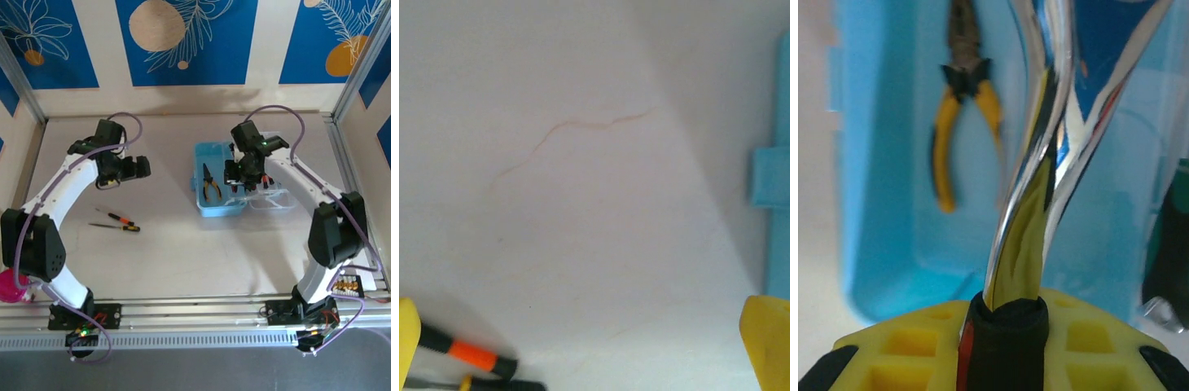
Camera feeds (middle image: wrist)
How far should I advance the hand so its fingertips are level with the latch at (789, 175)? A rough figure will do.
15 cm in the pointing direction.
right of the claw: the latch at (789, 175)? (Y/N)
Y
